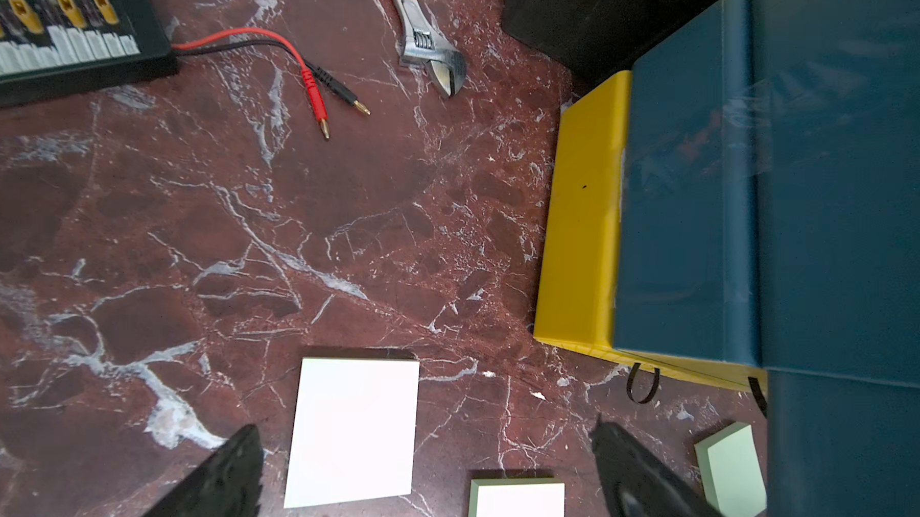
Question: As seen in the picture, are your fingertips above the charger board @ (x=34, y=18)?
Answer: No

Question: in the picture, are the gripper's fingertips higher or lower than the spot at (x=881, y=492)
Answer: Higher

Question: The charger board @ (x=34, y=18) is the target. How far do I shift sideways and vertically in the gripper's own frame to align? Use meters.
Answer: 0.205 meters to the left; 0.106 meters up

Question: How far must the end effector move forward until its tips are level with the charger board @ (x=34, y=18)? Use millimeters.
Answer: About 147 millimeters

